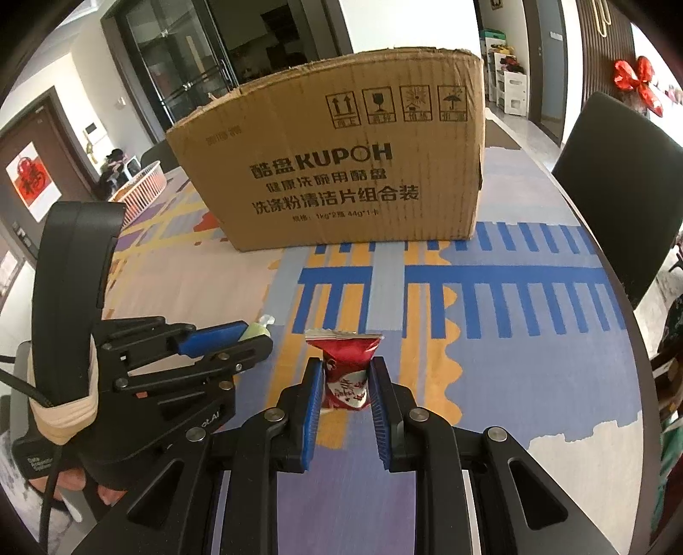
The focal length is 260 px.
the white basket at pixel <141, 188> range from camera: 0.462 meters
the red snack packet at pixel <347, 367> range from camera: 0.116 meters
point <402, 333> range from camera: 0.171 meters
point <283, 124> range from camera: 0.139 meters
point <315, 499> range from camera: 0.118 meters
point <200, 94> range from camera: 1.164 meters
